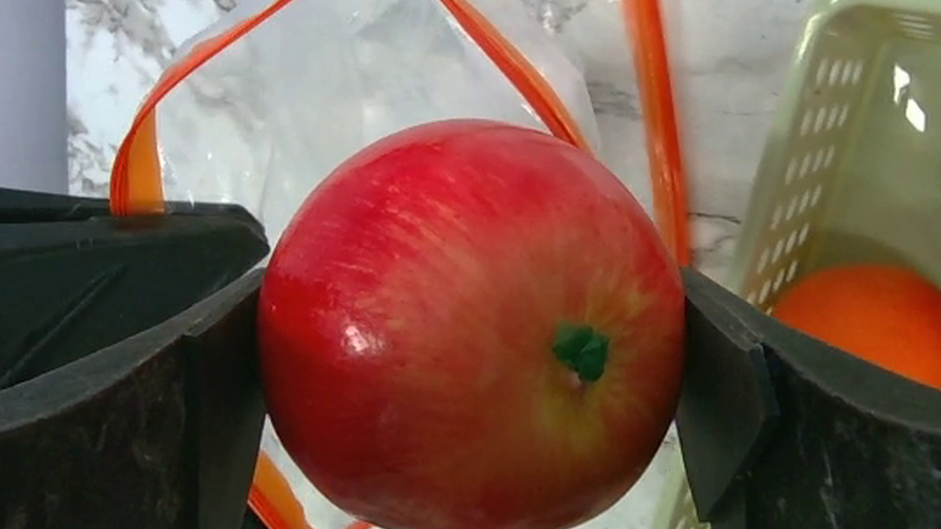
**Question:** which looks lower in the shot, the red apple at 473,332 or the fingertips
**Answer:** the red apple at 473,332

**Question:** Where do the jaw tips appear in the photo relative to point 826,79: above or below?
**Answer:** below

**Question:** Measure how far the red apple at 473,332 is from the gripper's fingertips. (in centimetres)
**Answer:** 5 cm

